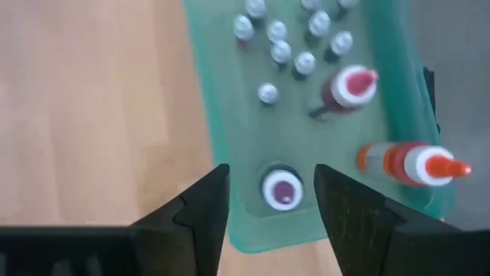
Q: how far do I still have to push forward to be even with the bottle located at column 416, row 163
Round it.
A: 6 cm
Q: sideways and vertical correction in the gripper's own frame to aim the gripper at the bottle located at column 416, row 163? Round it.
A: right: 11 cm, then down: 2 cm
